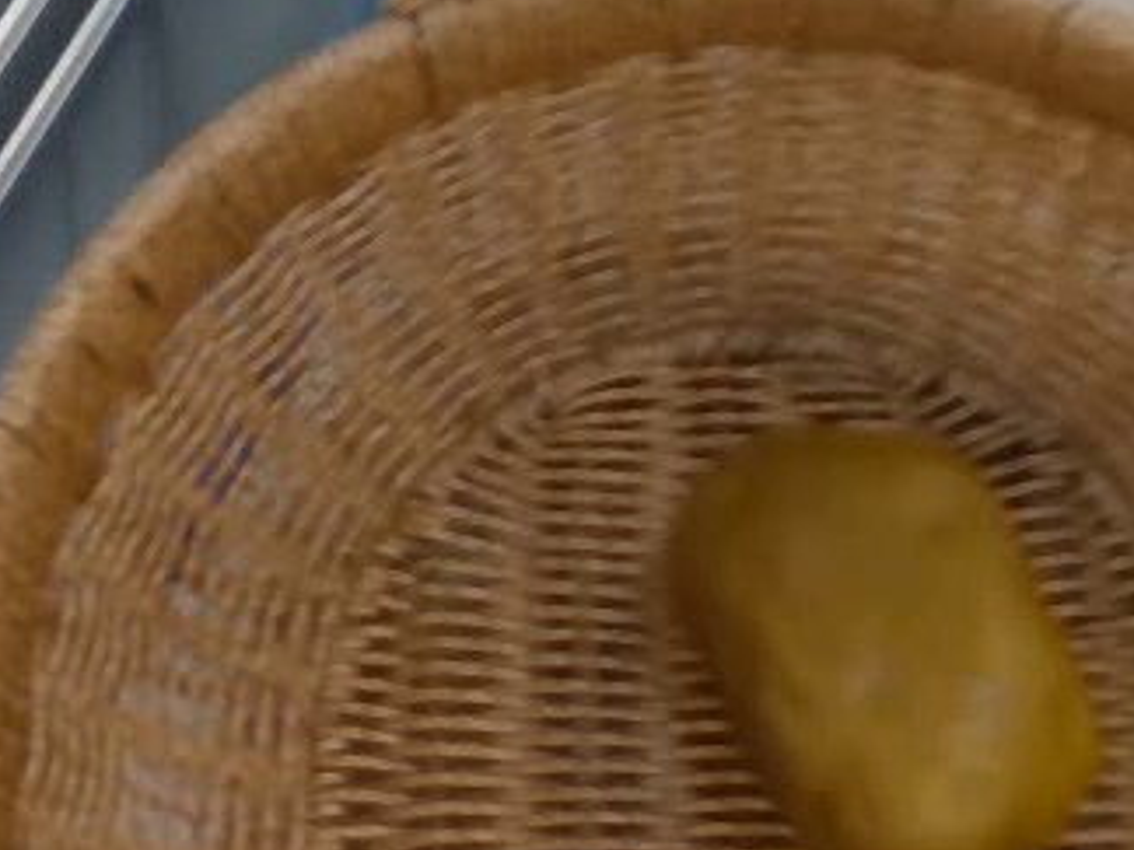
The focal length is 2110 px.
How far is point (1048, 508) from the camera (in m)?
0.418
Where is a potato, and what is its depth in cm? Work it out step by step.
Position in the image: (859, 592)
Edges: (742, 729), (1033, 583)
Size in the image = √((1033 − 742)² + (729 − 583)²) = 326 px
True size ≈ 5.6 cm
Distance from the camera = focal length × true size ÷ size in the image = 2110 × 5.6 ÷ 326 = 36.2 cm
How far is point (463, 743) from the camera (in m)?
0.405
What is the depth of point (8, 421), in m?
0.363
